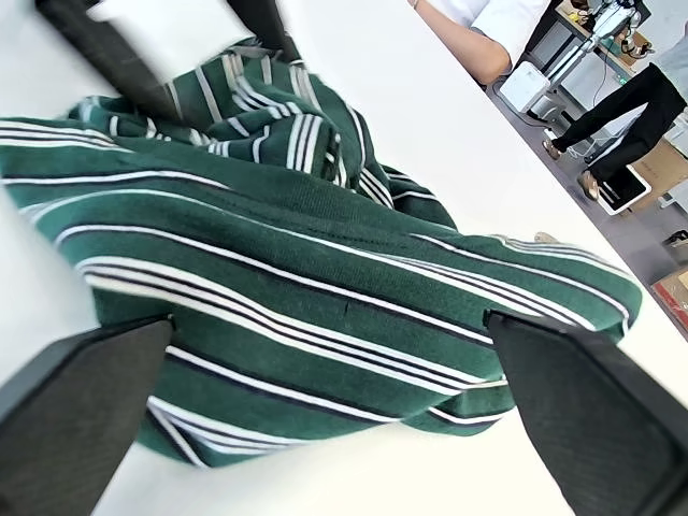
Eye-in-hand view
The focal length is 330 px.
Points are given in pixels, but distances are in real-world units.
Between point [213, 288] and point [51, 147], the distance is 9 centimeters.
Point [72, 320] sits 12 centimeters from the camera.
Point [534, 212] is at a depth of 31 centimeters.
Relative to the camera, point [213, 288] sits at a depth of 11 centimeters.
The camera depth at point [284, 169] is 13 centimeters.
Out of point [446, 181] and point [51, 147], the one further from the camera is point [446, 181].
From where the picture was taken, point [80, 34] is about 12 centimeters away.
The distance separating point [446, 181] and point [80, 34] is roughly 25 centimeters.
